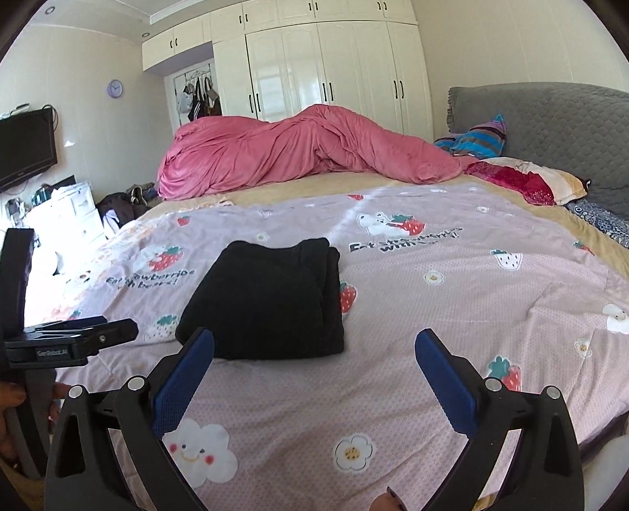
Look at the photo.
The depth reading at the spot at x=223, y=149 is 1.18 metres.
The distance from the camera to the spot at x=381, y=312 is 0.31 metres.
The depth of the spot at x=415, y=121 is 2.44 metres.
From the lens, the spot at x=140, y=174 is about 2.23 metres away.
